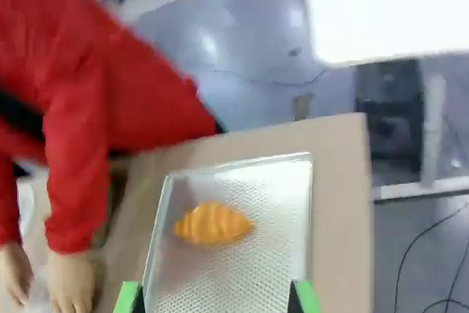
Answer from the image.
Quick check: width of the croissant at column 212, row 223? About 7.1 centimetres, judging by the image.
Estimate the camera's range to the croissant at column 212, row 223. About 56.6 centimetres.
